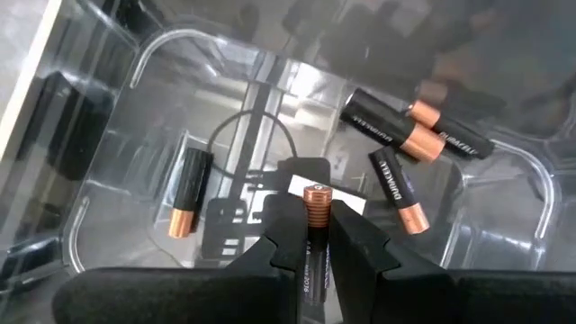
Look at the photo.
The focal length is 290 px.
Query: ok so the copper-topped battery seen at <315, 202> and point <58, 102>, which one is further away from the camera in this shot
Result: point <58, 102>
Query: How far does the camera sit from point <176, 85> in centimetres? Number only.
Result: 14.3
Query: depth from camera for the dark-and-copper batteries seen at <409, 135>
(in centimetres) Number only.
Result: 13.2
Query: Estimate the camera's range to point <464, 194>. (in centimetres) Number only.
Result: 13.9
